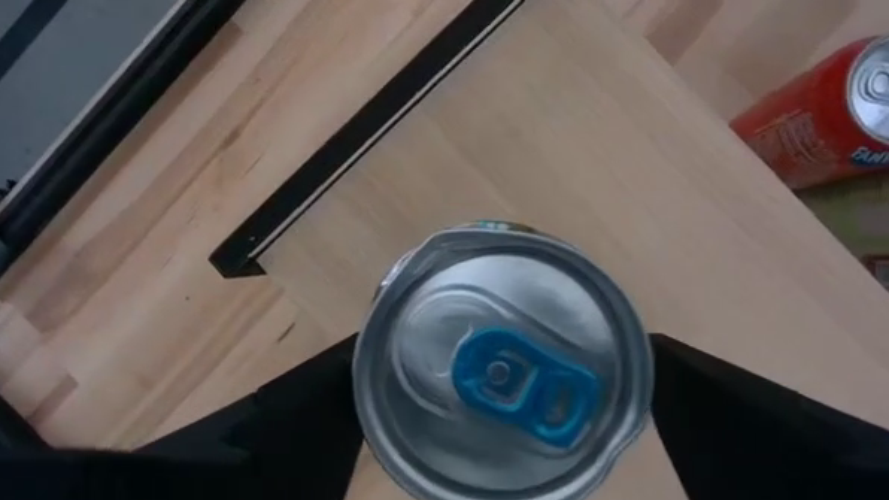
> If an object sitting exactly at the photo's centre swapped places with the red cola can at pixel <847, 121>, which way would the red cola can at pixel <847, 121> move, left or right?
left
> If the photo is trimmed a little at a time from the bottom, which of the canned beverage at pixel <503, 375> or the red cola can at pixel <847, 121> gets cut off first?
the canned beverage
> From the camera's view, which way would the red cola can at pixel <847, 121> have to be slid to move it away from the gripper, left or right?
right
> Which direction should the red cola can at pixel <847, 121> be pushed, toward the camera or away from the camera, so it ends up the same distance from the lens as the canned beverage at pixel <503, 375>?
toward the camera
